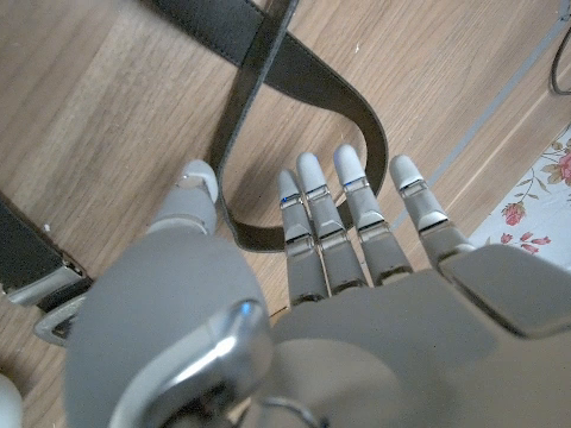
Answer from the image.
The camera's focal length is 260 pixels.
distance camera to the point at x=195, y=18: 16.0 cm.
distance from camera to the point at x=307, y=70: 19.6 cm.
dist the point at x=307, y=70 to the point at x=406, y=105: 13.9 cm.
